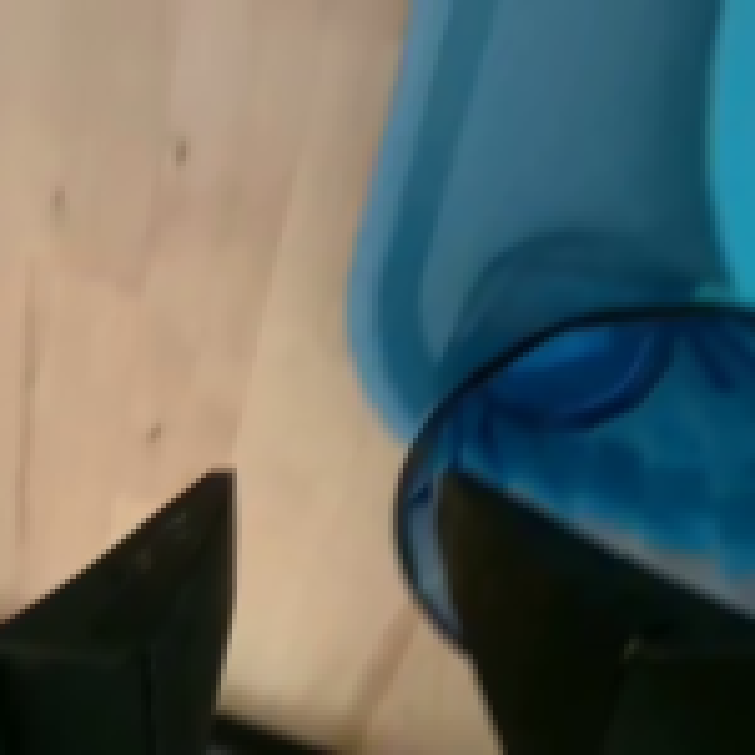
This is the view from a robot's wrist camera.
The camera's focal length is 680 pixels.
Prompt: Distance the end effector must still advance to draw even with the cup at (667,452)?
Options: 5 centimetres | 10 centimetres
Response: 10 centimetres

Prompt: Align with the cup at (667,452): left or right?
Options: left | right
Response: right

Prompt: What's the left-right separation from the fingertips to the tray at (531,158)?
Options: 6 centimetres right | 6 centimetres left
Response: 6 centimetres right

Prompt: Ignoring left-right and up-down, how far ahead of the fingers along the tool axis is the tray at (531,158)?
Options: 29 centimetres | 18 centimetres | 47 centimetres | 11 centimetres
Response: 11 centimetres

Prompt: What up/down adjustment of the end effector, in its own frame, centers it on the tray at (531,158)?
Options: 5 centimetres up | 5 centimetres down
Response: 5 centimetres up

